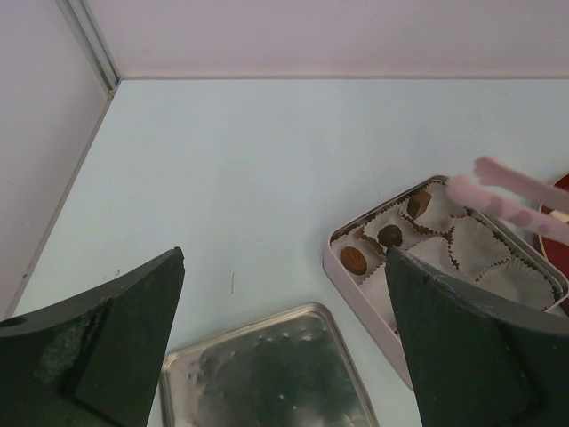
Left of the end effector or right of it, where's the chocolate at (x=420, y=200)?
Confirmed: right.

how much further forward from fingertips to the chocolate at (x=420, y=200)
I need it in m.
0.194 metres from the fingertips.

